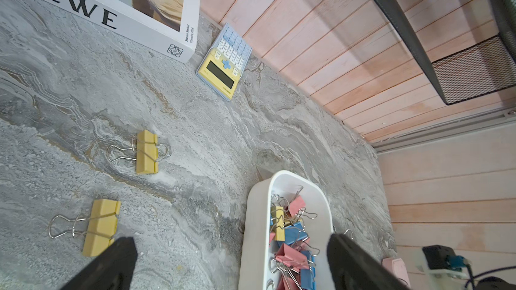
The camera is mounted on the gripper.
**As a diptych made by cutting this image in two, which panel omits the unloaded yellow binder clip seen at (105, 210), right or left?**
Right.

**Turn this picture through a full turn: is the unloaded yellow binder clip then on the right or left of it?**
Left.

